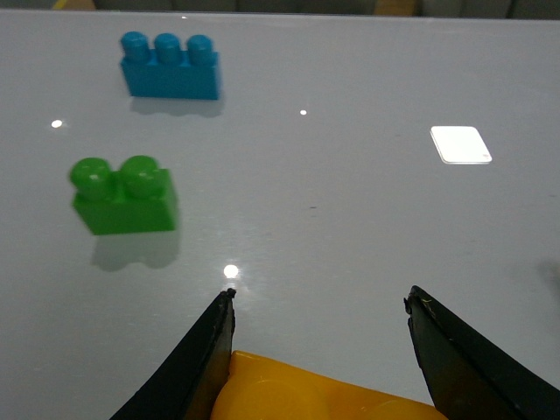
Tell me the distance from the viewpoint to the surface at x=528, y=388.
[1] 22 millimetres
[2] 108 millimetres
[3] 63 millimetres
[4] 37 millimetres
[3]
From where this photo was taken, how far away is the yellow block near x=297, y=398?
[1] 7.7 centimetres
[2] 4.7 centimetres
[1]
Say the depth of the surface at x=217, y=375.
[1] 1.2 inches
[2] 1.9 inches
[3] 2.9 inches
[3]
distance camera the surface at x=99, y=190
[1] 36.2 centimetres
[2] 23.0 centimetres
[2]
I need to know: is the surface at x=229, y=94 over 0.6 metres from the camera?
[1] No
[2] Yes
[1]
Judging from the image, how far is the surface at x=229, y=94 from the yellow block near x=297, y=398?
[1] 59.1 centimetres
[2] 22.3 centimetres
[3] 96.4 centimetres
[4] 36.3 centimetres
[4]
